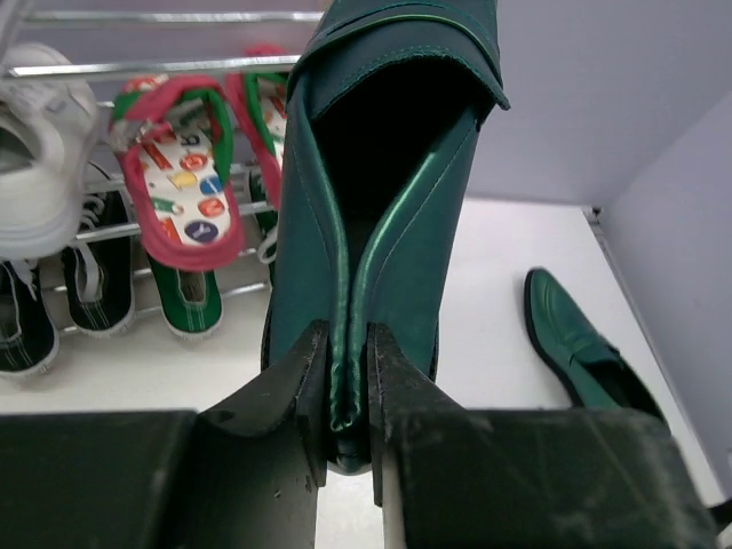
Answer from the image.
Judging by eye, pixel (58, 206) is 36.4 cm from the camera.
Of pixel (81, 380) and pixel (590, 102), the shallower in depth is pixel (81, 380).
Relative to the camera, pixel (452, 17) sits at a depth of 15.1 cm.
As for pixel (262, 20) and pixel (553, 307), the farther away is pixel (553, 307).
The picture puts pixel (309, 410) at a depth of 8.0 cm.
